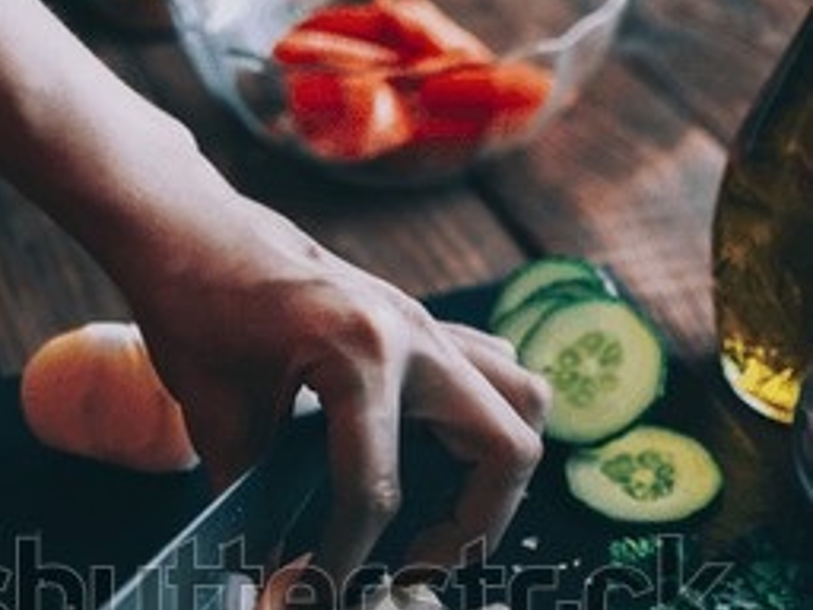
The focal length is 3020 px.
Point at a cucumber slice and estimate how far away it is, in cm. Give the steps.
Location: (646, 474)
Edge pixels: (566, 478), (722, 478)
Apparent size = 722 - 566 = 156 px
Physical size ≈ 5.9 cm
Distance from the camera = focal length × physical size / apparent size = 3020 × 5.9 / 156 = 114.2 cm
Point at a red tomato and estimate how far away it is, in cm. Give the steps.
Location: (484, 96)
Edge pixels: (420, 106), (550, 84)
Apparent size = √((550 - 420)² + (106 - 84)²) = 132 px
Physical size ≈ 5.6 cm
Distance from the camera = focal length × physical size / apparent size = 3020 × 5.6 / 132 = 128.1 cm
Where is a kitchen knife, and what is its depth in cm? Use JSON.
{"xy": [166, 608], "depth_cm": 102.5}
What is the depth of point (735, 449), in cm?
117.1
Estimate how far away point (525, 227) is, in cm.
130.5
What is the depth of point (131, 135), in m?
1.049
